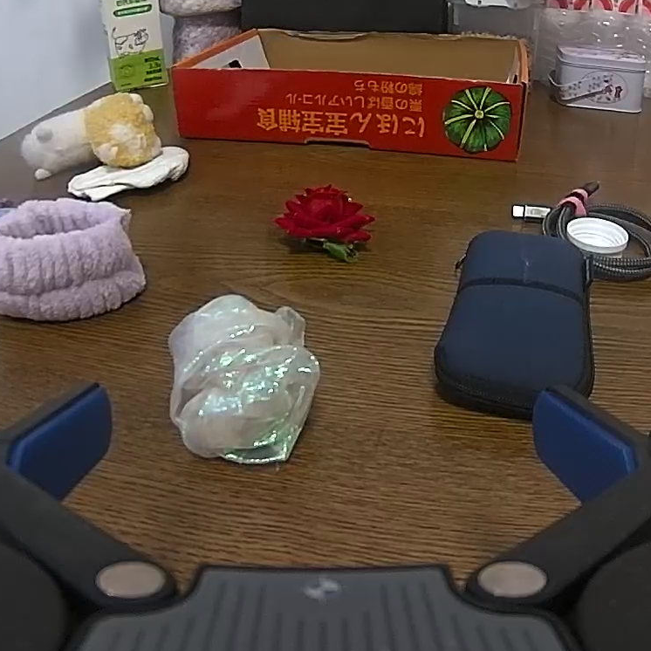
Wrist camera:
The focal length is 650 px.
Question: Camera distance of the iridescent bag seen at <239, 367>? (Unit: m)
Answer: 0.239

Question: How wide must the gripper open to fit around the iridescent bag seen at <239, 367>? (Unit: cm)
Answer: 5.7

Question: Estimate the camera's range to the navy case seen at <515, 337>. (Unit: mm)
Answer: 281

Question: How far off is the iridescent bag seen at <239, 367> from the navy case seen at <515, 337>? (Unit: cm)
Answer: 12.5

